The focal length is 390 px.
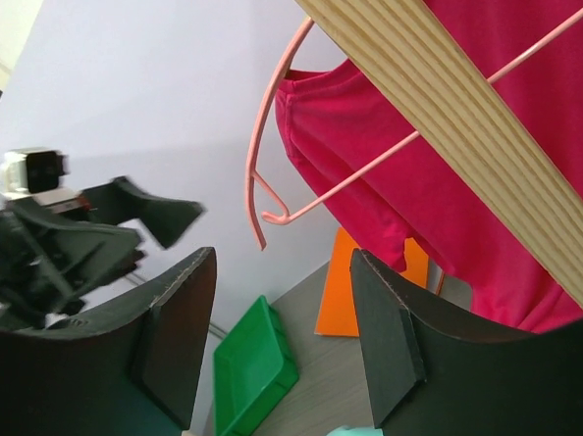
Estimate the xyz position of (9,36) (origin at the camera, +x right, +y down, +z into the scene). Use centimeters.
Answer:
(-72.1, -46.4, 95.6)

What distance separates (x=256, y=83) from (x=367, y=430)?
0.712 m

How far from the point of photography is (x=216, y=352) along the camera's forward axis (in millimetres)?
1191

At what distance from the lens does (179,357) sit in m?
0.101

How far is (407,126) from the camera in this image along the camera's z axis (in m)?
0.416

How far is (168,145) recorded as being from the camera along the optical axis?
97.2 centimetres

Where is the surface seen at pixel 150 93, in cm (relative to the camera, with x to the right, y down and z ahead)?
(-33.5, -29.7, 90.2)

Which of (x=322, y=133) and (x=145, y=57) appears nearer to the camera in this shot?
(x=322, y=133)

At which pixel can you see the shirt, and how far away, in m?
(414, 163), 0.454 m

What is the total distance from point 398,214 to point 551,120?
0.235m

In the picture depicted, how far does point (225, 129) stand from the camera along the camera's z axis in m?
0.935

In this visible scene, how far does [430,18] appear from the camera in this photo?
20.8 cm

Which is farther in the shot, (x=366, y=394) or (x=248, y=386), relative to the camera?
(x=248, y=386)

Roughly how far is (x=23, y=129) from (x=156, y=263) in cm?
51.3

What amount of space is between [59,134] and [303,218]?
0.680 metres

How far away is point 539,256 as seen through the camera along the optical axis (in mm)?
291

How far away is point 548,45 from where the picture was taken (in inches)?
11.74

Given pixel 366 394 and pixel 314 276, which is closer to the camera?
pixel 366 394
